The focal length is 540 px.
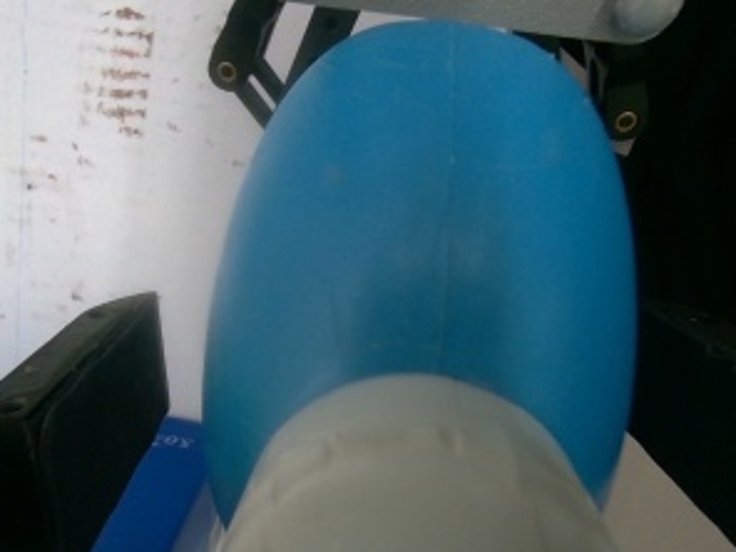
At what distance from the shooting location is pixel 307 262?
7.3cm

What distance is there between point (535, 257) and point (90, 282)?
0.347 metres

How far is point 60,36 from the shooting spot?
12.33 inches

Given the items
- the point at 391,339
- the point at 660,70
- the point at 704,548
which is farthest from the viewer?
the point at 704,548

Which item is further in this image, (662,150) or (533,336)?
(662,150)

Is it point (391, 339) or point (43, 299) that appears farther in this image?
point (43, 299)

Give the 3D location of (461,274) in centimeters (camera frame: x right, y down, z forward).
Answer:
(1.2, 0.0, 7.0)

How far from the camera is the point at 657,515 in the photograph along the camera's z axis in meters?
0.396

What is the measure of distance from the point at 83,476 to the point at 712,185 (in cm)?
37.8

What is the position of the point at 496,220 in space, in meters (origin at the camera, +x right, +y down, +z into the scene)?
(0.017, -0.007, 0.073)

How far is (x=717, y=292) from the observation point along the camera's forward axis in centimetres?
35.8

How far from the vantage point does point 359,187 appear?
7.3cm

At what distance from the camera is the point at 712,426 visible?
0.082 metres

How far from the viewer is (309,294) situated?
7.2cm

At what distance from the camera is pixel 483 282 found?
0.071 meters

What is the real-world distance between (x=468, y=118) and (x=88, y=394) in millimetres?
65

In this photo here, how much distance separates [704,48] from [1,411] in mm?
385
